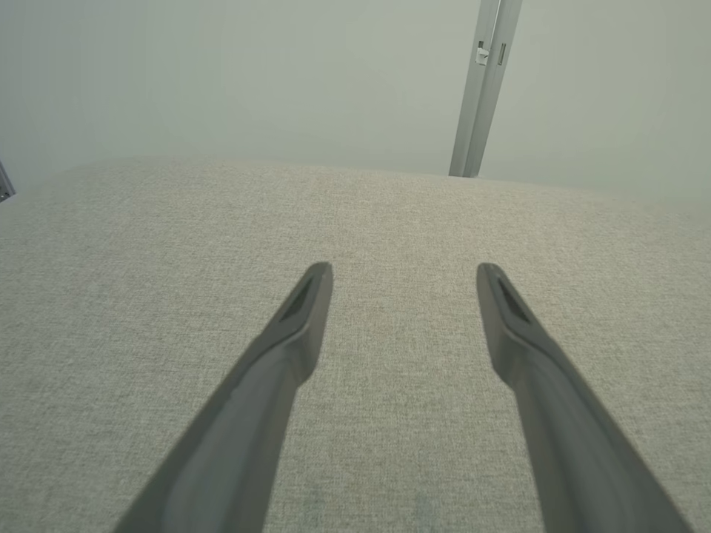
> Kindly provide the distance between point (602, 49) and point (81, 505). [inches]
32.5 inches
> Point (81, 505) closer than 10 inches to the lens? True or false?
true
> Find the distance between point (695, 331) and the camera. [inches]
8.9 inches
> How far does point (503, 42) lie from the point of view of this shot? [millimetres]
563 millimetres
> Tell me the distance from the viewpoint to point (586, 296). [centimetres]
25.0 centimetres
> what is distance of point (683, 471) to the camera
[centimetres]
16.0 centimetres
